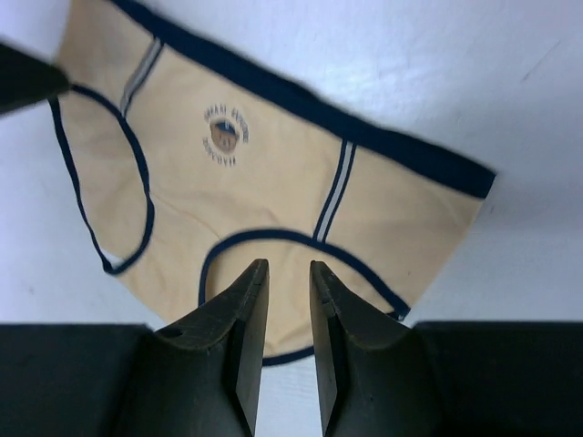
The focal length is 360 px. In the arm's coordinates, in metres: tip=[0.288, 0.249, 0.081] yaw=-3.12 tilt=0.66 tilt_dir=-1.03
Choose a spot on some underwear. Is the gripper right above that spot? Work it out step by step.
Underwear: at (209, 166)
Where the gripper would land: (333, 207)
Error right in the image ≈ -0.089 m
Error up in the image ≈ 0.021 m
Image right, in the arm's axes = (cos(yaw), sin(yaw)) = (cos(-3.12), sin(-3.12)) = (-1.000, -0.022)
Image up, in the arm's axes = (-sin(yaw), cos(yaw)) = (0.022, -1.000)
Move = error right * image right + error up * image up = -0.089 * (-1.000, -0.022) + 0.021 * (0.022, -1.000) = (0.089, -0.019) m
New position = tip + move = (0.288, 0.249) + (0.089, -0.019) = (0.377, 0.230) m
Length of the move = sqrt(0.089^2 + (-0.019)^2) = 0.091 m
Lined up (within 0.02 m)? 0.091 >= 0.02, so no
